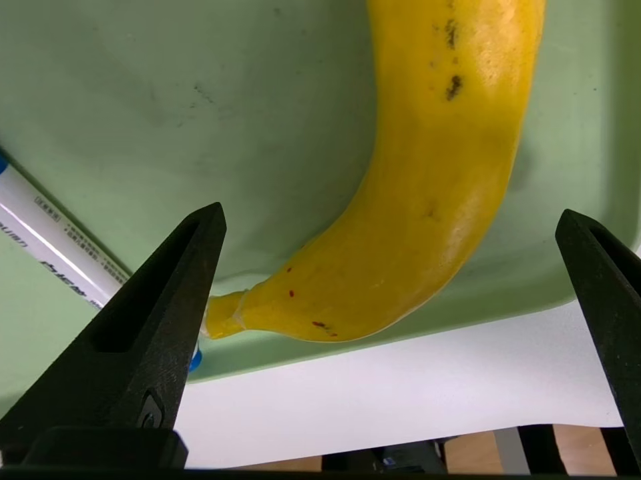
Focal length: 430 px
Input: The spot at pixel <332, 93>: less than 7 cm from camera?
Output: No
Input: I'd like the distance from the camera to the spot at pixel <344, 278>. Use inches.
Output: Approximately 4.8 in
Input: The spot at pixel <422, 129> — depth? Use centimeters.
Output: Approximately 8.3 cm
